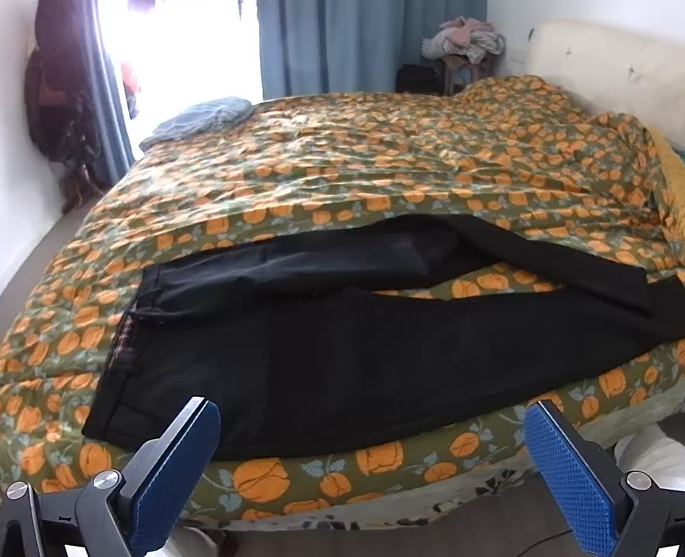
Is the striped blue pillow located at 202,120 set back farther from the camera than the spot at pixel 330,279?
=> yes
I need the actual distance from the spot at pixel 330,279 to the striped blue pillow located at 202,120, not the on-screen one. Use cm.
=> 122.7
what depth is the spot at pixel 300,389 at
Use cm.
=> 37.4
